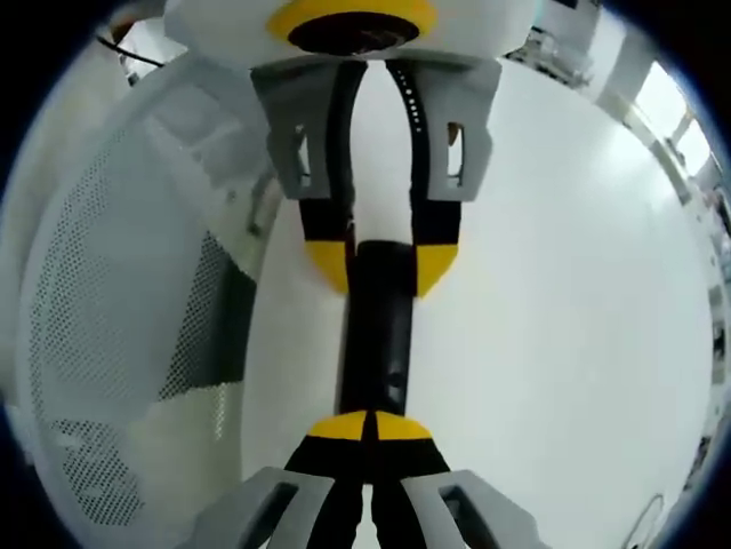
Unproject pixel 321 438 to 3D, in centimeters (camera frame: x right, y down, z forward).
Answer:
(-1.6, 5.2, 7.5)

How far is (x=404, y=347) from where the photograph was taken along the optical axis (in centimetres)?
13.7

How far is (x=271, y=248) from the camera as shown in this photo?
0.560 feet

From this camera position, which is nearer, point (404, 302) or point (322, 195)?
point (322, 195)

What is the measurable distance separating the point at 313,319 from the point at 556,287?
190mm

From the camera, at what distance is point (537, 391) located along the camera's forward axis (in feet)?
0.436

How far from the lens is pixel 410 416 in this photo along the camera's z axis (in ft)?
0.445

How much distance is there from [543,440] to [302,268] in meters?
0.225

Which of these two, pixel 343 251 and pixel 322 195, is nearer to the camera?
pixel 322 195

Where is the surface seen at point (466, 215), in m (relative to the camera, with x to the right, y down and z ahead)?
(0.078, -0.060, 0.172)

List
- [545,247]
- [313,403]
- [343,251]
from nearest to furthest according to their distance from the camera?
[343,251]
[313,403]
[545,247]

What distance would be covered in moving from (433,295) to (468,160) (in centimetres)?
9.3

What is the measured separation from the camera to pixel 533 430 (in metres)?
0.125

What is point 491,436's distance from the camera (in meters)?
0.128

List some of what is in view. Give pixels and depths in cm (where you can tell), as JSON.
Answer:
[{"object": "remote", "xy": [377, 332], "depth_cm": 13.7}, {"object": "mesh chair", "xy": [114, 320]}]

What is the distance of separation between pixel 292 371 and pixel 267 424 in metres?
0.044

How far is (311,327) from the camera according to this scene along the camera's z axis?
0.153m

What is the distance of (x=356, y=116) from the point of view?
213 millimetres
